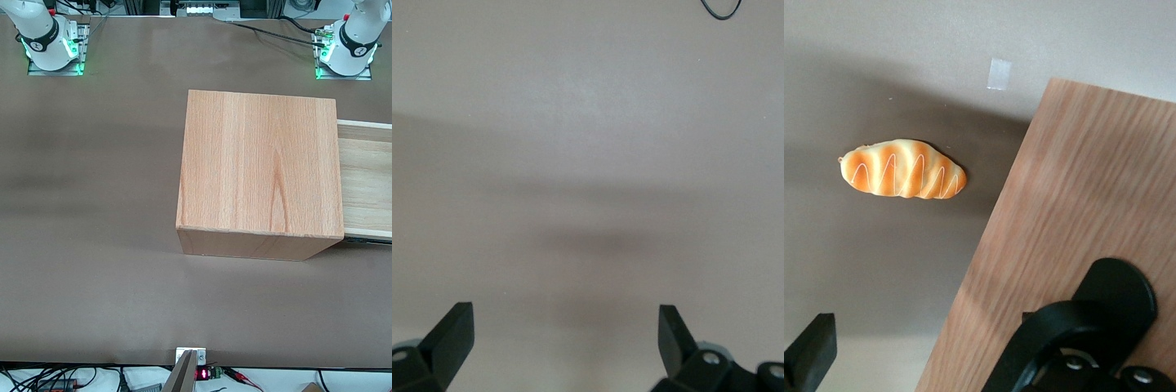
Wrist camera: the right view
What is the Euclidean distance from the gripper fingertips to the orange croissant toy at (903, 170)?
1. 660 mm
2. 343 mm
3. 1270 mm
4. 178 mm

4

